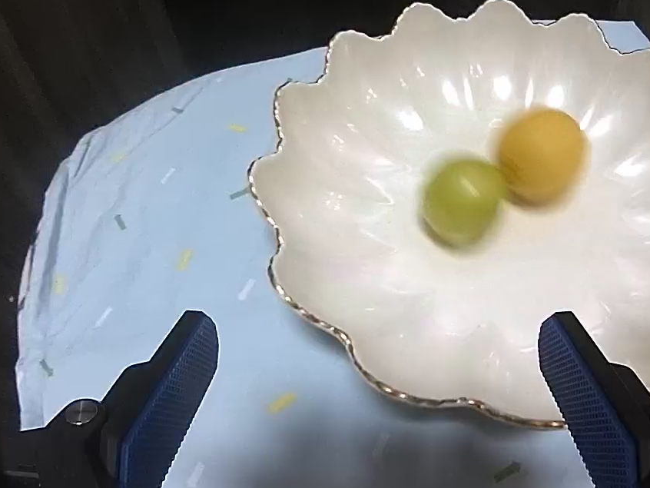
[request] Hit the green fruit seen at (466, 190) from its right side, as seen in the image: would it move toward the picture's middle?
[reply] yes
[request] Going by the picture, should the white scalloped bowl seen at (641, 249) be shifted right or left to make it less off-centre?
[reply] left
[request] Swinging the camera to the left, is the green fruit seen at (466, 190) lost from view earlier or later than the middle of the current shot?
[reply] earlier
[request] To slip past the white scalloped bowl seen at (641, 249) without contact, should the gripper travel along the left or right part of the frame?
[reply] left
